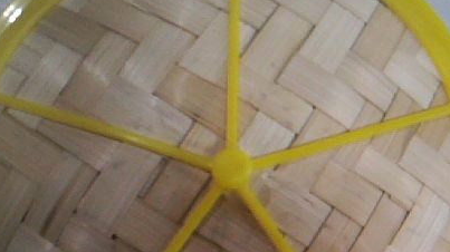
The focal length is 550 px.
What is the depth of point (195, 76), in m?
0.20
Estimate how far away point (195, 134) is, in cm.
19.9
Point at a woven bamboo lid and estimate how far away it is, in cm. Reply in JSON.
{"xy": [115, 228], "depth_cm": 19.8}
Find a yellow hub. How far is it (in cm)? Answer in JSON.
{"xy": [232, 162], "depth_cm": 19.7}
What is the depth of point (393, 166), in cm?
21.5
